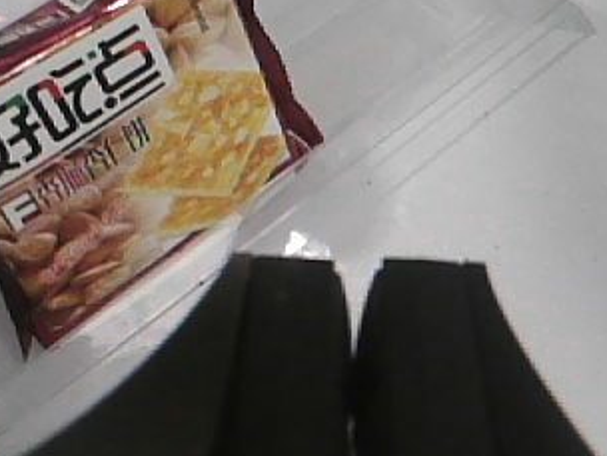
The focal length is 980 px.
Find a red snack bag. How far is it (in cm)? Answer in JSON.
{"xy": [124, 119], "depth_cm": 36.2}
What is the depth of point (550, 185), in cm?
44.8
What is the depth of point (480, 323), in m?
0.102
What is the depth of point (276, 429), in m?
0.084
